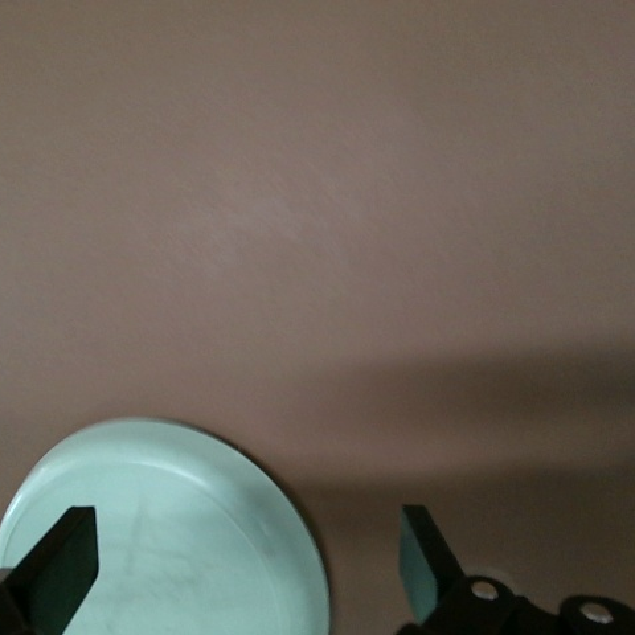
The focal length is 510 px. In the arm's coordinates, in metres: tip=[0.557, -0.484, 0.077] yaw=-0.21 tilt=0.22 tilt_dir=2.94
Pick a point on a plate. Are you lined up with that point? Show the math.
Plate: at (211, 552)
Spot straight below the gripper: (298, 434)
Error right in the picture ≈ -0.039 m
Error up in the picture ≈ -0.053 m
Picture right, in the arm's axes = (cos(yaw), sin(yaw)) = (cos(-0.21), sin(-0.21)) = (0.978, -0.208)
Picture up, in the arm's axes = (-sin(yaw), cos(yaw)) = (0.208, 0.978)
Move = error right × picture right + error up × picture up = -0.039 × (0.978, -0.208) + (-0.053) × (0.208, 0.978) = (-0.049, -0.044) m
New position = tip + move = (0.557, -0.484) + (-0.049, -0.044) = (0.508, -0.528) m
Length of the move = √((-0.049)² + (-0.044)²) = 0.066 m
Lined up (within 0.02 m)? 0.066 ≥ 0.02, so no
